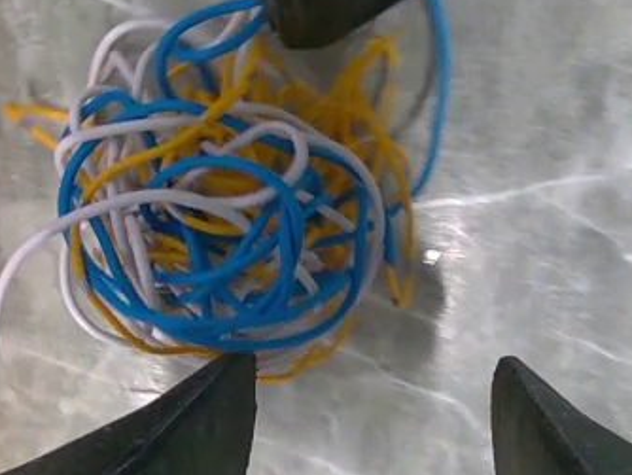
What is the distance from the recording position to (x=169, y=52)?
0.152 meters

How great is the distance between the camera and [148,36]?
16.0 cm

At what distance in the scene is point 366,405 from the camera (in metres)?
0.180

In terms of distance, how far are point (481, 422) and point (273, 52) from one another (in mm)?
102

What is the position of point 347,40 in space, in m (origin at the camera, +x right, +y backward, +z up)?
(0.007, -0.161, 0.042)

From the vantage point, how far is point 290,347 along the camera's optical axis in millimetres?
150

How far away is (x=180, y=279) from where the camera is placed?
0.425 ft

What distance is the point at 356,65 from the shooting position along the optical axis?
0.161 meters

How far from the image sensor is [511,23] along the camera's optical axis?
0.534 ft

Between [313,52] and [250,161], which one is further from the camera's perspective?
[313,52]

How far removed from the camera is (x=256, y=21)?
15.1cm

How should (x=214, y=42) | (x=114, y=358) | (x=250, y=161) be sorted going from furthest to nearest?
1. (x=114, y=358)
2. (x=214, y=42)
3. (x=250, y=161)

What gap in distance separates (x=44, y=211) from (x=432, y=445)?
0.348ft

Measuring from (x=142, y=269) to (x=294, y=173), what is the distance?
3.1 cm

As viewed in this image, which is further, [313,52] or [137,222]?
[313,52]

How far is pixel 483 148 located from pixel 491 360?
0.052m

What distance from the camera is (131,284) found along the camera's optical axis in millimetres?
135

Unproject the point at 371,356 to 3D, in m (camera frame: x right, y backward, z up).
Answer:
(0.014, -0.177, -0.029)

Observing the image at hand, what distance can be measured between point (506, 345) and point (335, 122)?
0.069 m

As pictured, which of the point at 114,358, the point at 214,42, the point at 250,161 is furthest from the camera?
the point at 114,358

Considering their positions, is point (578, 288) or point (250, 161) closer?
point (250, 161)

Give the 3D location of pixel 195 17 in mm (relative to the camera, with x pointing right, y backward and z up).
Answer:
(-23, -151, 43)

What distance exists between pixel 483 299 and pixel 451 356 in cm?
1.6
